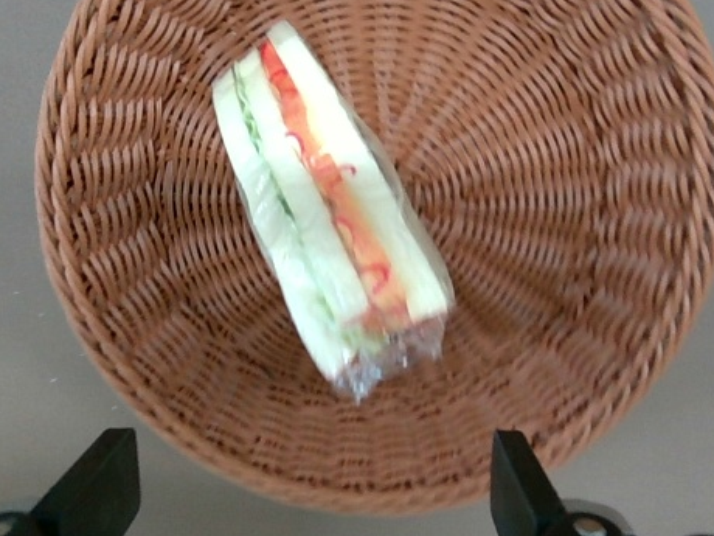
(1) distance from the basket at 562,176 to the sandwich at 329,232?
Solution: 14.2 cm
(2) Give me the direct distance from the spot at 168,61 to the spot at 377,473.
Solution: 21.9 cm
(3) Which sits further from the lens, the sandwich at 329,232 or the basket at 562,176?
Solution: the basket
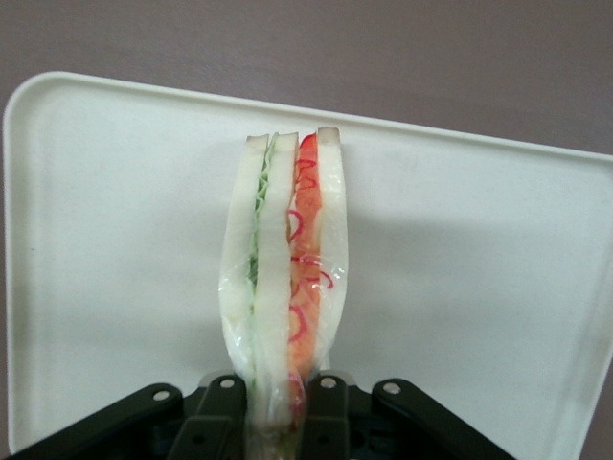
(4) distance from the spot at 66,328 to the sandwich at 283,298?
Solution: 18.9 cm
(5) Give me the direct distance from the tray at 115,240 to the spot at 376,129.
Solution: 17.2 cm
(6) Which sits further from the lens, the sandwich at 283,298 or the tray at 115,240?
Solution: the tray
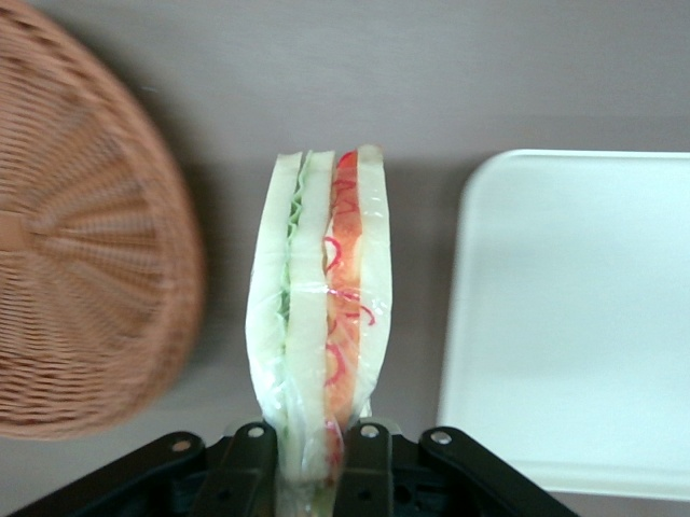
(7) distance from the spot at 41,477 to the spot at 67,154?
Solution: 31.3 cm
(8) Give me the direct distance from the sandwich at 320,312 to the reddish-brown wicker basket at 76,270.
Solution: 24.9 cm
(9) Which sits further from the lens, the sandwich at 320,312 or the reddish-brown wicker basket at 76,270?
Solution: the reddish-brown wicker basket
